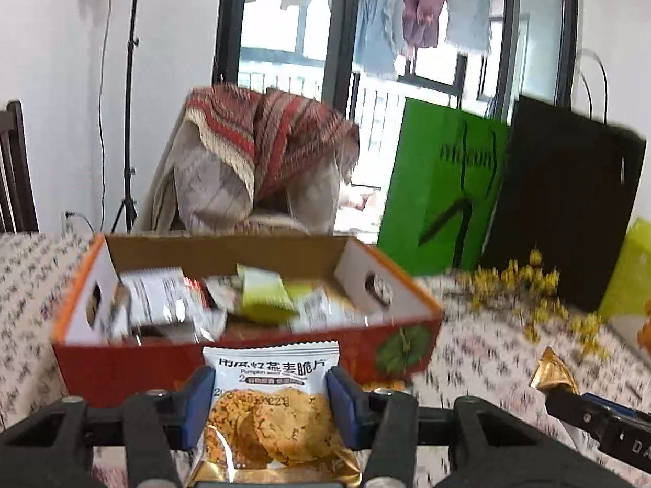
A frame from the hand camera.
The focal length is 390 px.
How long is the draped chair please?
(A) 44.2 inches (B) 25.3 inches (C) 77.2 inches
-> B
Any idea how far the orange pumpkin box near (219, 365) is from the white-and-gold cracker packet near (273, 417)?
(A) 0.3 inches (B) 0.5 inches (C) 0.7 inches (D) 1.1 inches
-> D
